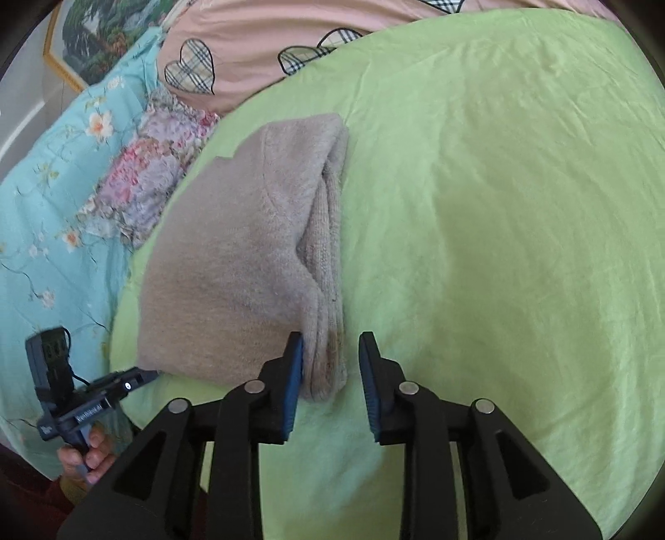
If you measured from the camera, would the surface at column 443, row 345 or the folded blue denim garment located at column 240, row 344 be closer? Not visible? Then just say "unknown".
unknown
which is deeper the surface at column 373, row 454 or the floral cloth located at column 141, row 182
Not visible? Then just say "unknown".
floral cloth located at column 141, row 182
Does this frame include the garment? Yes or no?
Yes.
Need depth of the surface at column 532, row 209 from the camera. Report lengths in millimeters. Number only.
117
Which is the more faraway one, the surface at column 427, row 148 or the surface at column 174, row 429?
surface at column 427, row 148
